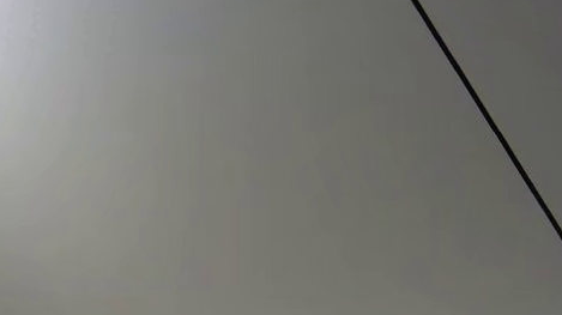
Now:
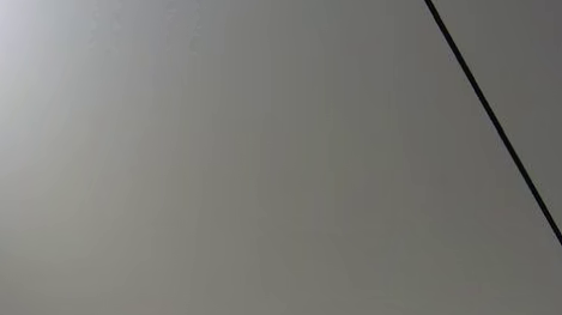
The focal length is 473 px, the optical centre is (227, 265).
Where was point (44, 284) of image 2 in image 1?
[45, 278]
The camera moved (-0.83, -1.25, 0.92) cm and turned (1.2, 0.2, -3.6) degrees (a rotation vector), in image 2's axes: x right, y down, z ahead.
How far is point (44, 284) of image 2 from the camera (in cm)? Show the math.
In image 1: (45, 278)
Lens distortion: small
Corrected for the turn = (45, 278) rotated by (-1.2, -0.2, 3.6) degrees = (42, 276)
Shift in y = 276 - 284 = -8 px, too small to triangulate
Depth by eye ≈ 73.5 cm
